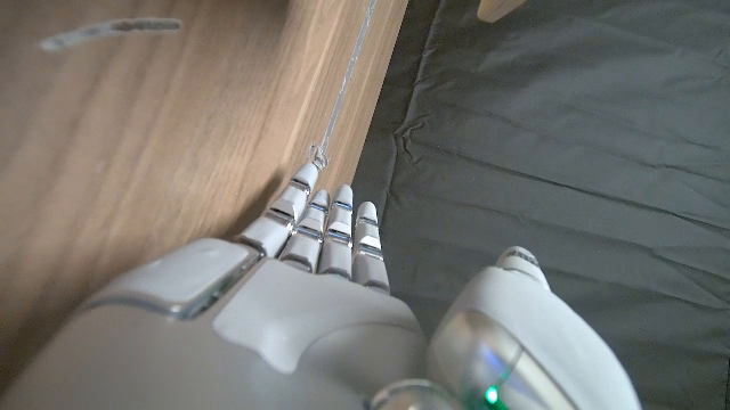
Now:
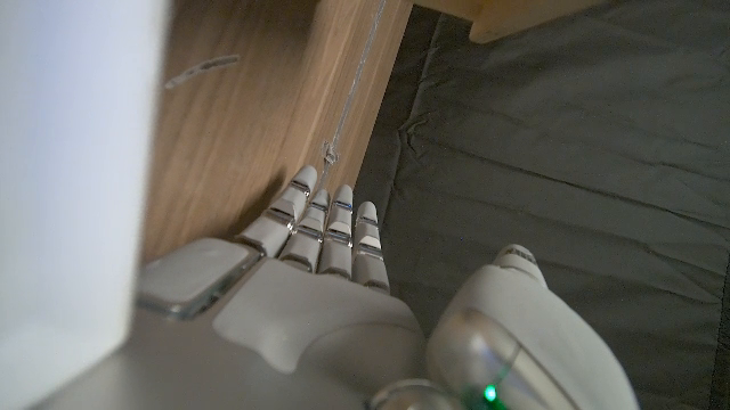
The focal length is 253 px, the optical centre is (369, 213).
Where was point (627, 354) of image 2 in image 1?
[637, 365]
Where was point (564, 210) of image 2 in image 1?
[566, 214]
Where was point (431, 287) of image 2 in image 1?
[431, 298]
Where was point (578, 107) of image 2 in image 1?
[578, 109]
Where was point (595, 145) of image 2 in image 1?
[596, 147]
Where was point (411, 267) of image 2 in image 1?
[409, 277]
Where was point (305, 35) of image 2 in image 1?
[281, 14]
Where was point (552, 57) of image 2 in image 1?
[549, 58]
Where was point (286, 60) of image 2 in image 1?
[257, 41]
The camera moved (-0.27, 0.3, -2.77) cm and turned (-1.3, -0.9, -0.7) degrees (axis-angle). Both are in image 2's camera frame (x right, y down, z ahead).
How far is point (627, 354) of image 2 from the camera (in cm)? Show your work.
In image 1: (637, 365)
Lens distortion: small, but non-square pixels can throw off triangulation
Depth ≈ 52.8 cm
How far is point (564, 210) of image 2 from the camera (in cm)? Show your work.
In image 1: (566, 214)
Lens distortion: small
Corrected for the turn = (566, 214) rotated by (1.3, 0.9, 0.7) degrees = (572, 211)
Parallax in x = 572 - 564 = 8 px, too small to triangulate
Depth ≈ 56.1 cm
